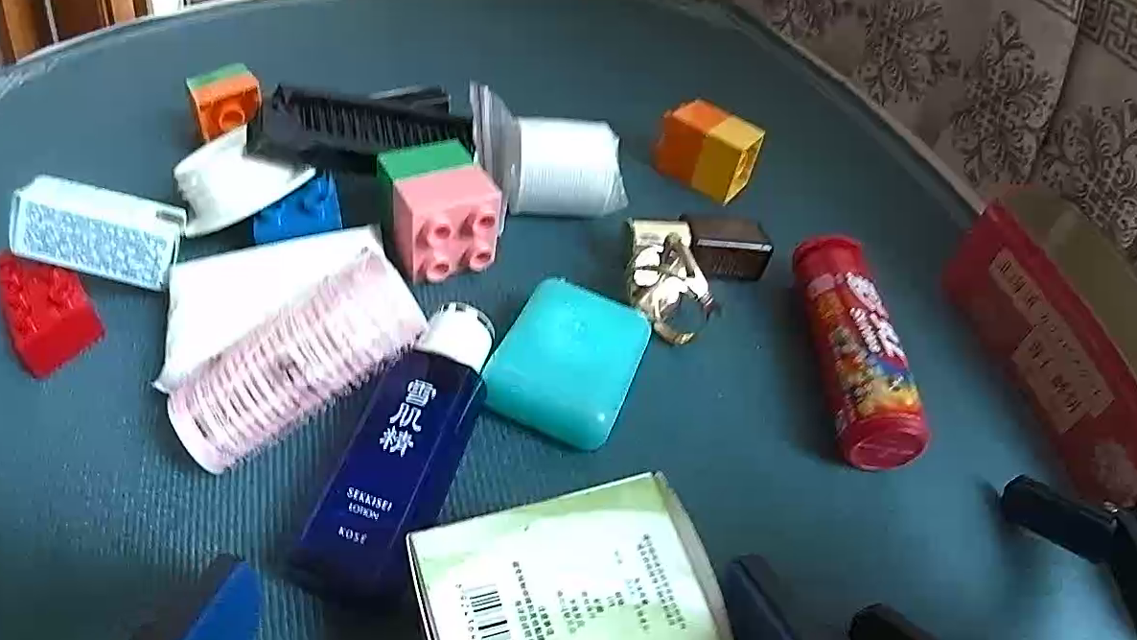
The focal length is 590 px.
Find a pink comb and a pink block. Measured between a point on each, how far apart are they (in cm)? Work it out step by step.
Pink comb: at (293, 356), depth ≈ 13.7 cm
Pink block: at (447, 217), depth ≈ 17.9 cm
Difference across the image ≈ 5.8 cm
Depth difference = 17.9 - 13.7 = 4.2 cm
Distance = sqrt(difference across the image^2 + depth difference^2) = sqrt(5.8^2 + 4.2^2) = 7.2 cm
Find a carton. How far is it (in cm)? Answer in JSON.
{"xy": [571, 620], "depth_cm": 9.6}
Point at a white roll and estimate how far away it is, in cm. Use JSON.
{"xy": [562, 164], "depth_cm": 20.0}
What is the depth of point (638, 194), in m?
0.243
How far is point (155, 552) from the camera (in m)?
0.136
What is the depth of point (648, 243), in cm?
19.4
